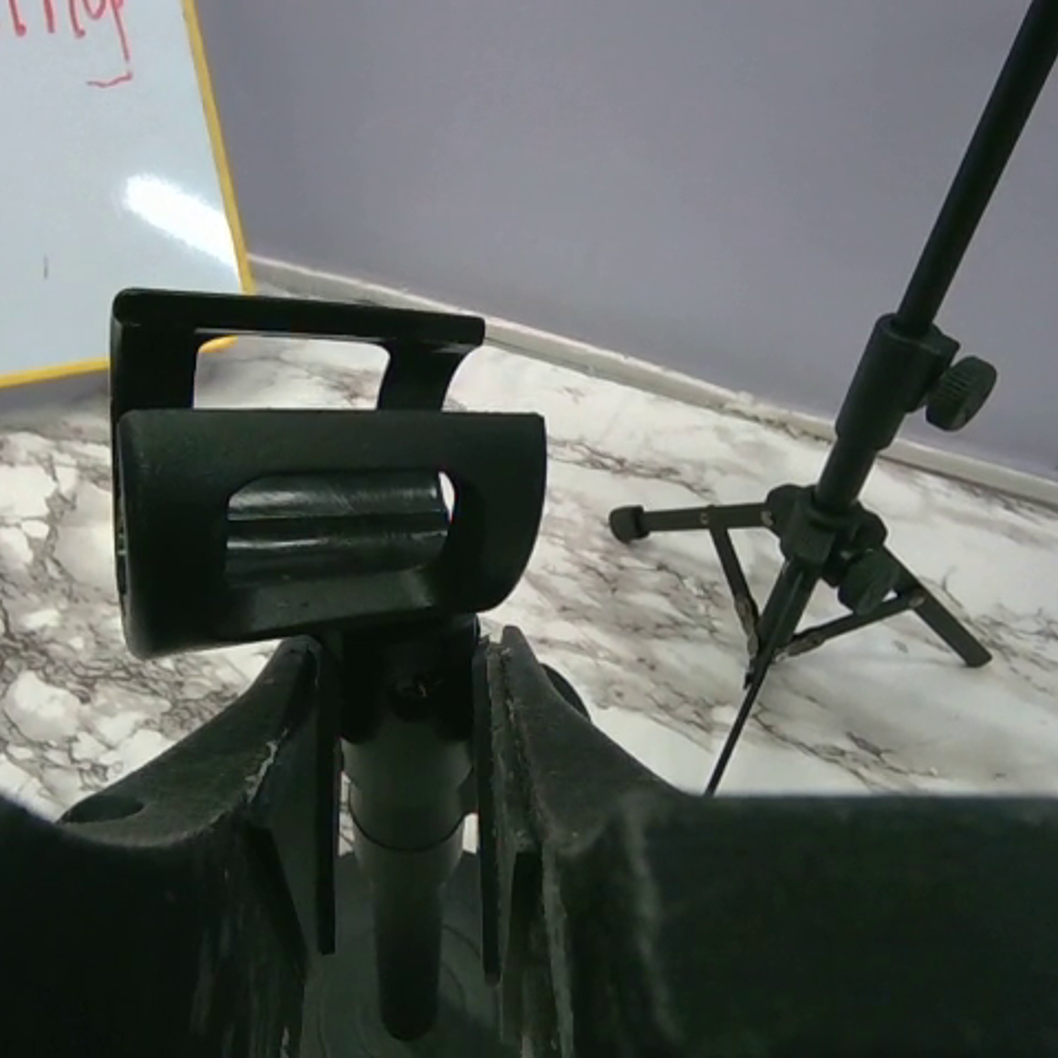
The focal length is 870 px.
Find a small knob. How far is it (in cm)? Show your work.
Pixel: (962, 391)
Edge pixels: (944, 428), (978, 359)
Span in pixels = √((978 − 944)² + (428 − 359)²) = 77 px
Real span ≈ 2.1 cm
Distance from the camera = focal length × real span ÷ span in pixels = 870 × 2.1 ÷ 77 = 23.7 cm
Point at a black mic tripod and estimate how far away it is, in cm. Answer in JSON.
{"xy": [829, 534], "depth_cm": 29.4}
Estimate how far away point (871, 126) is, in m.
0.42
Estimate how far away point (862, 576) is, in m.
0.29
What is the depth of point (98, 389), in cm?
49.9
